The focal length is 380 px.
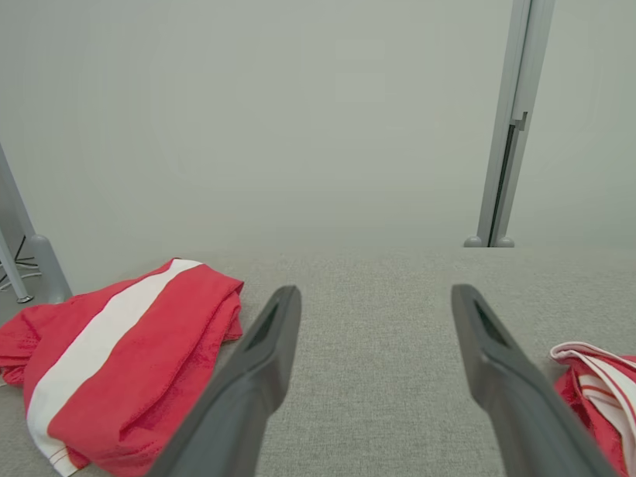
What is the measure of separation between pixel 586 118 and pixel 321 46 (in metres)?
0.51

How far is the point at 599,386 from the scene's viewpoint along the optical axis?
0.20 meters

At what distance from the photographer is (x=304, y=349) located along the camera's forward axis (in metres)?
0.31

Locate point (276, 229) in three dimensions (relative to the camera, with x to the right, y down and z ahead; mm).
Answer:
(-88, -17, 861)

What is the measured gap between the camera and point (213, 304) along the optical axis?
321 millimetres

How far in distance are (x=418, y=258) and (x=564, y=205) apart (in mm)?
505

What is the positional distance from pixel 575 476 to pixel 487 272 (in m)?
0.39

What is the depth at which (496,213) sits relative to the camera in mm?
792

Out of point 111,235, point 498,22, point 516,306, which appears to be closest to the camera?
point 516,306

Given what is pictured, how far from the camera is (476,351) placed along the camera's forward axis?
7.8 centimetres

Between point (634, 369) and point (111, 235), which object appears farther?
point (111, 235)

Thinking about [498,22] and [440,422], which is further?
[498,22]

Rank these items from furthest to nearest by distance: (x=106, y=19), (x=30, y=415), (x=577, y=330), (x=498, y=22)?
1. (x=106, y=19)
2. (x=498, y=22)
3. (x=577, y=330)
4. (x=30, y=415)

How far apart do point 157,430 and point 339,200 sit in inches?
24.45

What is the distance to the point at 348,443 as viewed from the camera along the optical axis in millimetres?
229

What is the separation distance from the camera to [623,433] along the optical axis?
176 millimetres

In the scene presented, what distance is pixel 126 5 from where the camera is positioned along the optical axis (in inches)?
28.17

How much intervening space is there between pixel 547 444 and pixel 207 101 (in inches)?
31.61

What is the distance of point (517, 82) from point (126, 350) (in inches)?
28.90

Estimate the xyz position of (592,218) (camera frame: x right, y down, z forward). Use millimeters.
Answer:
(596, -47, 746)

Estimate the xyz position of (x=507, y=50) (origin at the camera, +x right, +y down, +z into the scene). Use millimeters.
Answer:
(335, -337, 651)

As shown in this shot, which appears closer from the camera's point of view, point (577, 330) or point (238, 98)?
point (577, 330)

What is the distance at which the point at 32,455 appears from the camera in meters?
0.26
